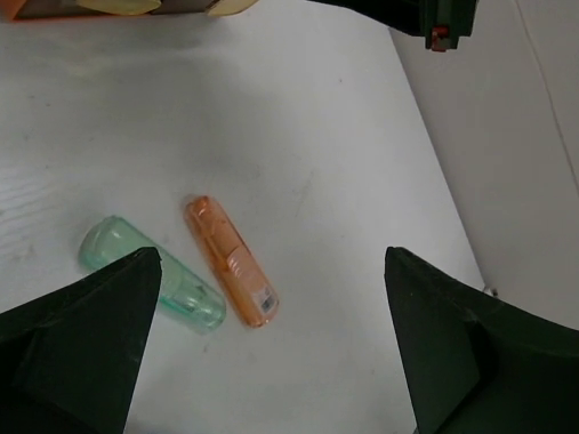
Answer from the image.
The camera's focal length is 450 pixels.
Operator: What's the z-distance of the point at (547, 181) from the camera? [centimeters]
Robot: 54.3
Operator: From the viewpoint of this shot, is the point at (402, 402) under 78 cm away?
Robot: yes
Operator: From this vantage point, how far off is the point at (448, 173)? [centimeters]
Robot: 59.8
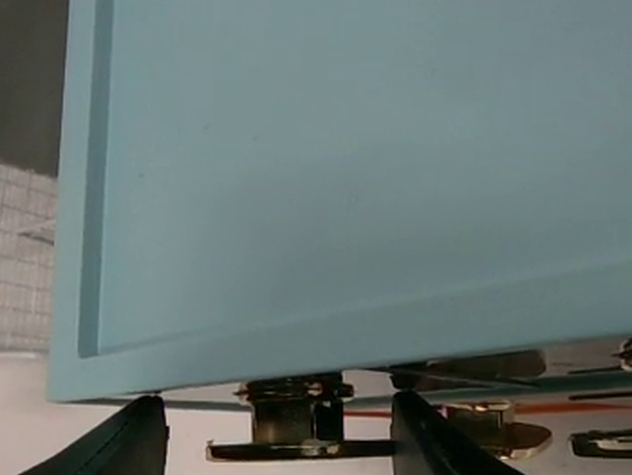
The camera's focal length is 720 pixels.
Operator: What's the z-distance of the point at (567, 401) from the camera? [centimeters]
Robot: 21.7
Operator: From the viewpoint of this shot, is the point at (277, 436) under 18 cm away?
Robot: yes
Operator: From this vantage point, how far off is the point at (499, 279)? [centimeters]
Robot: 8.1
